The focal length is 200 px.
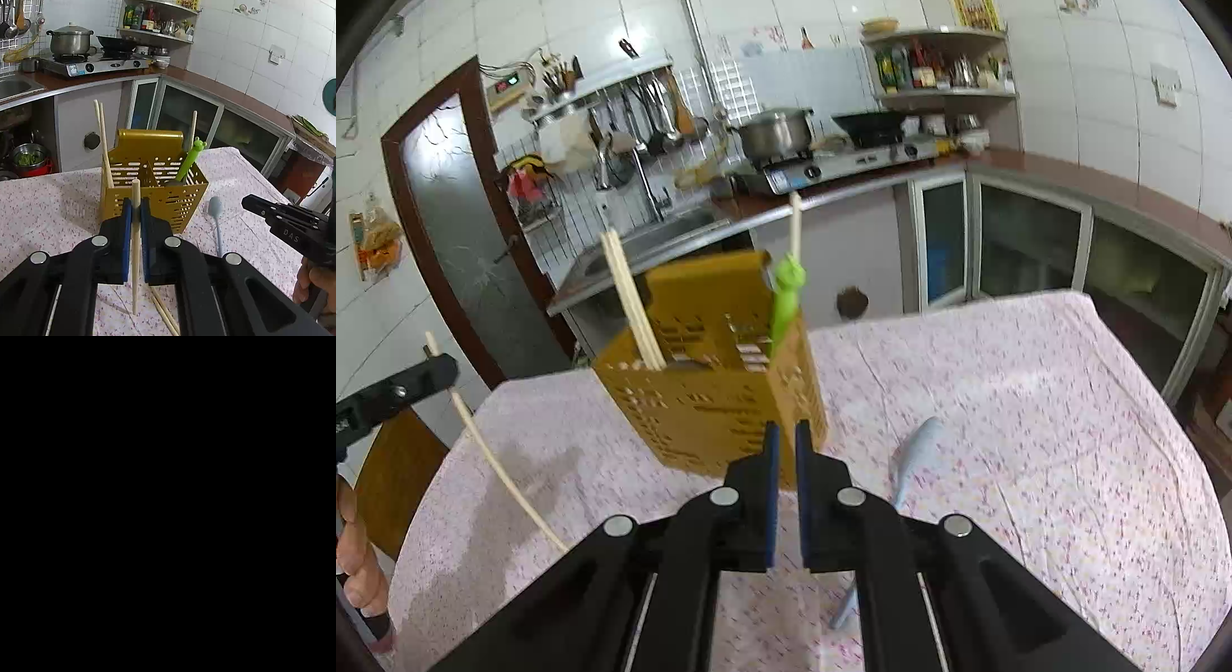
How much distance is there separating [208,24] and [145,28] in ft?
2.06

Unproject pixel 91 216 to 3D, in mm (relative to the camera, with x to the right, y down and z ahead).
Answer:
(-138, 92, 334)

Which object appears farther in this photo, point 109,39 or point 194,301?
point 109,39

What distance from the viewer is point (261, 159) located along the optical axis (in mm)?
1353

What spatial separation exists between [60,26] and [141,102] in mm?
868

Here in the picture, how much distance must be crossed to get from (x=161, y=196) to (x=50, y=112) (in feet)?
2.80

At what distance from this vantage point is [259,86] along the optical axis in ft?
5.18

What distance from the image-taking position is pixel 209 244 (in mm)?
356

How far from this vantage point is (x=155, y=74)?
1.35 meters

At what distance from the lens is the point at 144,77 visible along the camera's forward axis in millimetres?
1267

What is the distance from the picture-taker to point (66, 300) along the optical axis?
0.145ft

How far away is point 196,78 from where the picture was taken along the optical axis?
1.60 metres

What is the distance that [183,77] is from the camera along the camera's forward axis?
1484 mm

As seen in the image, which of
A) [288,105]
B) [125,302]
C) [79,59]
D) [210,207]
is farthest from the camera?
[288,105]

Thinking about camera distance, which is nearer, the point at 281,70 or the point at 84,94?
the point at 84,94

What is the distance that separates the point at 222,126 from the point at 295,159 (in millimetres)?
716

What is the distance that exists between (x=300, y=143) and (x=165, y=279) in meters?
1.48

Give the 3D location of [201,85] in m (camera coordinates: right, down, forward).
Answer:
(0.276, -0.633, 1.419)

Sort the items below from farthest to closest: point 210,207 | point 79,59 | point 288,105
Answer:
point 288,105 → point 79,59 → point 210,207

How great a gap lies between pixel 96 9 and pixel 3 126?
1.22 metres

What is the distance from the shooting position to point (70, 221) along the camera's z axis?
309mm

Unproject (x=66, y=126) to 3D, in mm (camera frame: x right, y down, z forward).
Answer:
(-553, -228, 962)

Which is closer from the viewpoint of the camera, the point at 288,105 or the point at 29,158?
the point at 29,158
